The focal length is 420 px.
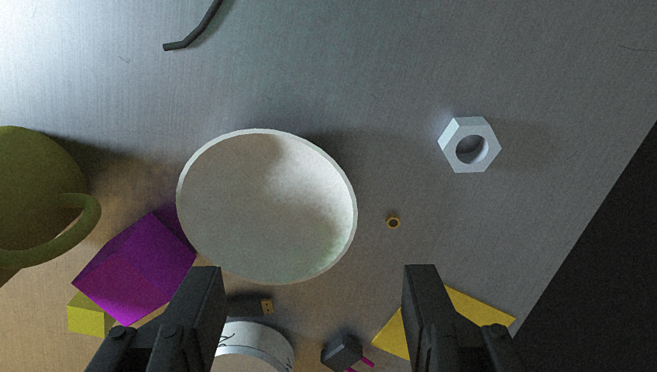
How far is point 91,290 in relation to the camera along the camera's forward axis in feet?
0.952

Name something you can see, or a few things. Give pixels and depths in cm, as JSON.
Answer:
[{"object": "plug", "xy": [249, 306], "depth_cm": 34.8}, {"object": "nut", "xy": [393, 225], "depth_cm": 31.1}, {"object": "cube", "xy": [87, 317], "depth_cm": 33.4}, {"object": "bowl", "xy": [266, 206], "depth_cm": 30.7}, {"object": "can", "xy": [252, 349], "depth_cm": 33.8}, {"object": "block", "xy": [136, 270], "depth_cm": 28.0}]

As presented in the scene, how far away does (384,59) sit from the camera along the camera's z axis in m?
0.258

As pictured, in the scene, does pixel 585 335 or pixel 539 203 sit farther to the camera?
pixel 585 335

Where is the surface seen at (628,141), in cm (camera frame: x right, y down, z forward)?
(19.8, -2.9, 27.5)

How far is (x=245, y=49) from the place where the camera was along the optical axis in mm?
259

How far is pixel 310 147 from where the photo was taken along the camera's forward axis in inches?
10.16

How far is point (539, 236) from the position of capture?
31.2 cm

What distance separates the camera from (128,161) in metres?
0.299

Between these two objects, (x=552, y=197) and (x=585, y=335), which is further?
(x=585, y=335)

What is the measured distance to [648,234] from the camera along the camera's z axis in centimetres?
118.2

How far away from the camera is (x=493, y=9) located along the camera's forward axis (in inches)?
9.51

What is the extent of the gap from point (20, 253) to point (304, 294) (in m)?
0.200

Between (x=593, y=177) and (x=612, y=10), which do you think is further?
(x=593, y=177)

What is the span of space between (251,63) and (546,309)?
4.539 ft

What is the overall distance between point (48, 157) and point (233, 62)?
0.472 feet

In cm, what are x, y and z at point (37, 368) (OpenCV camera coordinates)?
(-28.7, 18.0, 41.1)

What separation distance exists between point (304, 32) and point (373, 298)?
21.7cm
